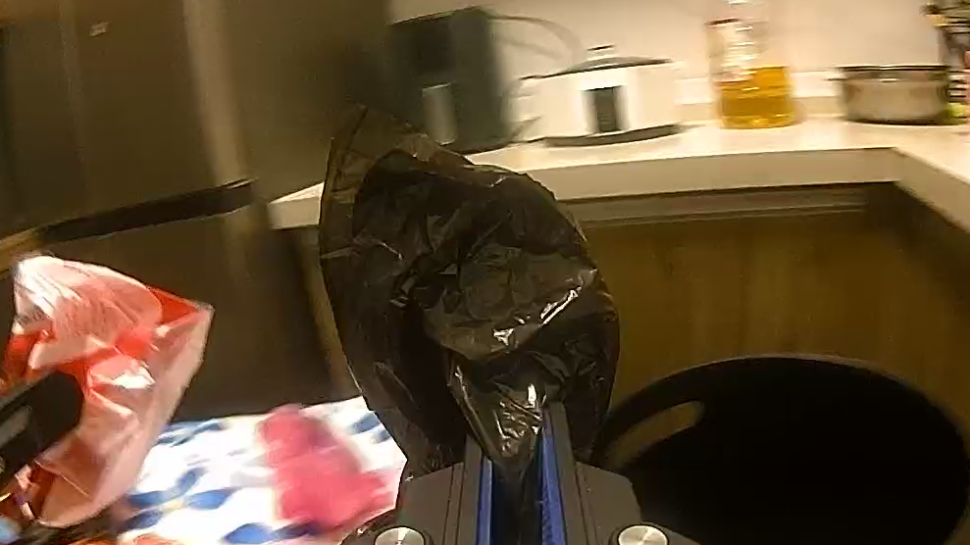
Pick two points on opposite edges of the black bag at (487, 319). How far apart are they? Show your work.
Actual size ≈ 5.4 cm
Opposite edges: (363, 396), (591, 255)
Size in pixels = √((591 − 363)² + (396 − 255)²) = 268 px
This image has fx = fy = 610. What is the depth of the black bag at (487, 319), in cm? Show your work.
Depth = focal length × actual size / size in pixels = 610 × 5.4 / 268 = 12.3 cm
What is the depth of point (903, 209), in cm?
70.1
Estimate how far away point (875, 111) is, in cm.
96.1
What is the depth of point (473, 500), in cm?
9.0
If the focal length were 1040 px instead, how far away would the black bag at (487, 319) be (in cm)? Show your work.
Depth = focal length × actual size / size in pixels = 1040 × 5.4 / 268 = 21.0 cm
